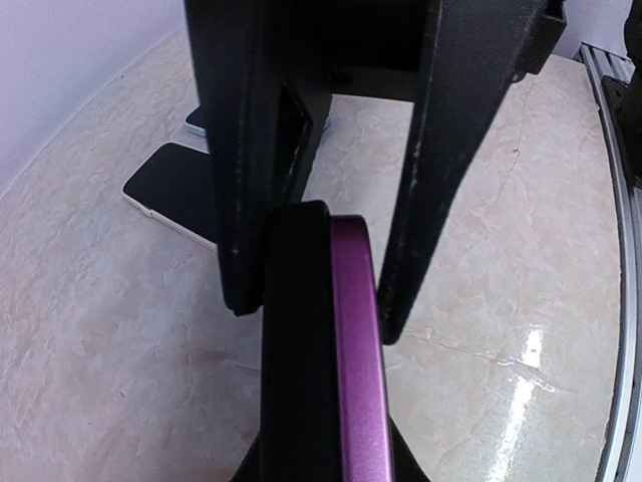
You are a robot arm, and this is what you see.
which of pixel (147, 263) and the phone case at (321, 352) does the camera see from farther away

pixel (147, 263)

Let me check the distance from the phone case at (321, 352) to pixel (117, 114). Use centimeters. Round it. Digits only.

49

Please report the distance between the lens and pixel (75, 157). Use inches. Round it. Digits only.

15

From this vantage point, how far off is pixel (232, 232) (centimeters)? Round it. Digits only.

7

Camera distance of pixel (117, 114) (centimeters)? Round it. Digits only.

41

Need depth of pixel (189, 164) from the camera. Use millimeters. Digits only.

298

